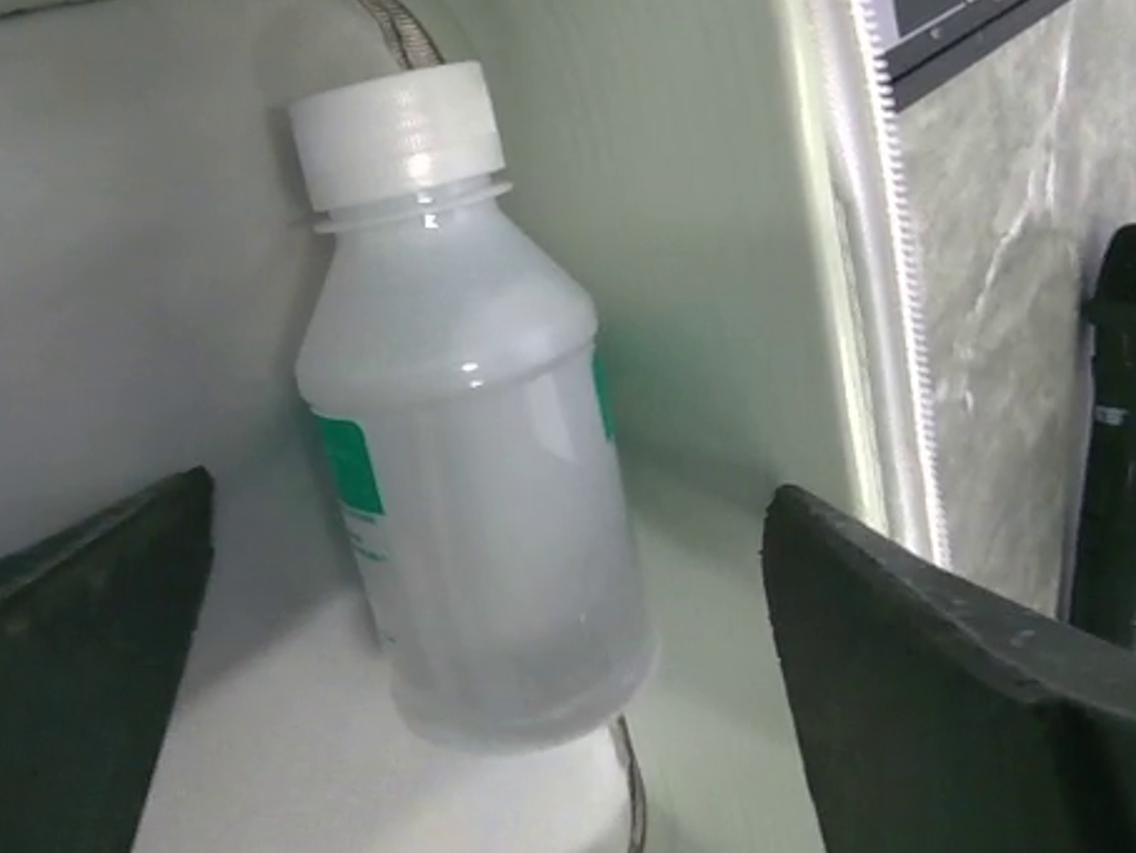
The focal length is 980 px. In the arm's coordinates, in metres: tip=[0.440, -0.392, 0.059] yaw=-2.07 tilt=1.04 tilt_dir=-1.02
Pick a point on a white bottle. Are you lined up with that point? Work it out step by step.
White bottle: pixel (451, 388)
Spot straight below the gripper: (483, 500)
Error right in the picture ≈ -0.012 m
Error up in the picture ≈ 0.018 m
Picture right, in the arm's axes = (cos(yaw), sin(yaw)) = (cos(-2.07), sin(-2.07)) = (-0.479, -0.878)
Picture up, in the arm's axes = (-sin(yaw), cos(yaw)) = (0.878, -0.479)
Move = error right × picture right + error up × picture up = -0.012 × (-0.479, -0.878) + 0.018 × (0.878, -0.479) = (0.022, 0.002) m
New position = tip + move = (0.440, -0.392) + (0.022, 0.002) = (0.462, -0.390) m
Length of the move = √(0.022² + 0.002²) = 0.022 m
Lined up (within 0.02 m)? 0.022 ≥ 0.02, so no
